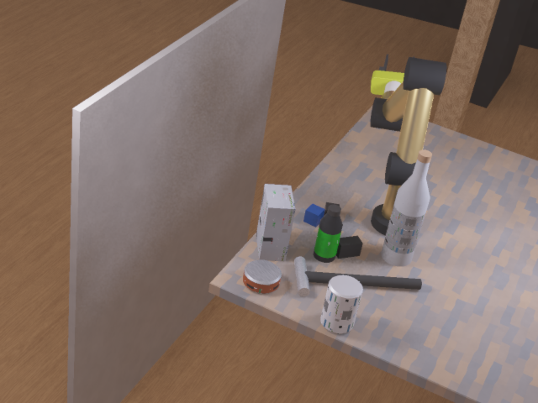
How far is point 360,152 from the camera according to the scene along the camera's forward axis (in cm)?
262.7

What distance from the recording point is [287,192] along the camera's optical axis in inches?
84.35

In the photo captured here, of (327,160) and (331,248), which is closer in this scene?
(331,248)

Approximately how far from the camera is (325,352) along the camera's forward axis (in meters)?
3.155

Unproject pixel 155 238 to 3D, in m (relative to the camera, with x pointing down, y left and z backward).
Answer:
(0.103, 0.322, -2.623)

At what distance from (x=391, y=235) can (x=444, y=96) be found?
225.3cm

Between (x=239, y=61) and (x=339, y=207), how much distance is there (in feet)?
2.453

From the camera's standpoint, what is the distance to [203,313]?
322.5 cm

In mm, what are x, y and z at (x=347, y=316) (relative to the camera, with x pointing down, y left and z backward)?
(246, -167, -1978)

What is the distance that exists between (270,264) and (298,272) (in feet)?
0.225

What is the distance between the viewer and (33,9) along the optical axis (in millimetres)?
4947

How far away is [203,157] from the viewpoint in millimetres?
2725

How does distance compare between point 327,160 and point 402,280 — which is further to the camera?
point 327,160

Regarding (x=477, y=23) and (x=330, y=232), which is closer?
(x=330, y=232)

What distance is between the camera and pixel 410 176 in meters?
2.127

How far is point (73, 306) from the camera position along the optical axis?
7.646ft

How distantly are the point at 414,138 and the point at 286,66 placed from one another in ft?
8.786
